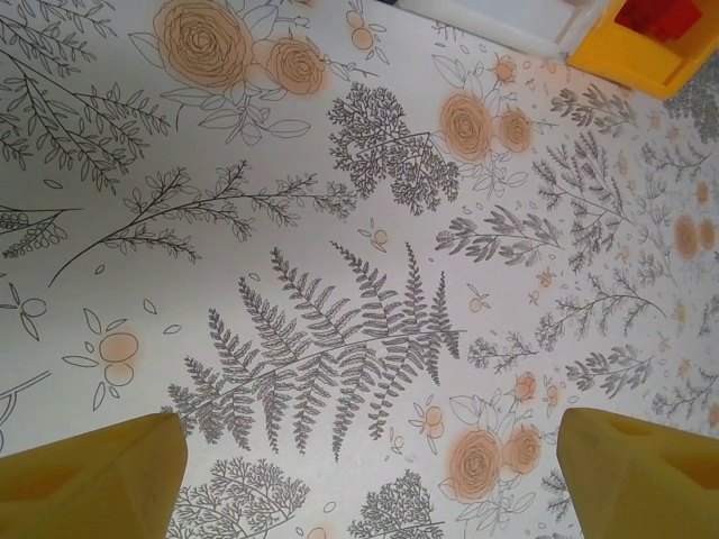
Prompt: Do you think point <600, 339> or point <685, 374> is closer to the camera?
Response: Point <600, 339>.

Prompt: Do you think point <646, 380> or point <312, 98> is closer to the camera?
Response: Point <312, 98>.

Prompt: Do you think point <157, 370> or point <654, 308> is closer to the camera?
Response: Point <157, 370>.

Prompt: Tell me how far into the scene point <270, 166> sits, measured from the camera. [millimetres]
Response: 196 millimetres.

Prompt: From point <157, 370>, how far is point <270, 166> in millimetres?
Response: 97 millimetres.

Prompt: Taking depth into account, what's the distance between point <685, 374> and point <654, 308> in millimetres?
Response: 73 millimetres.

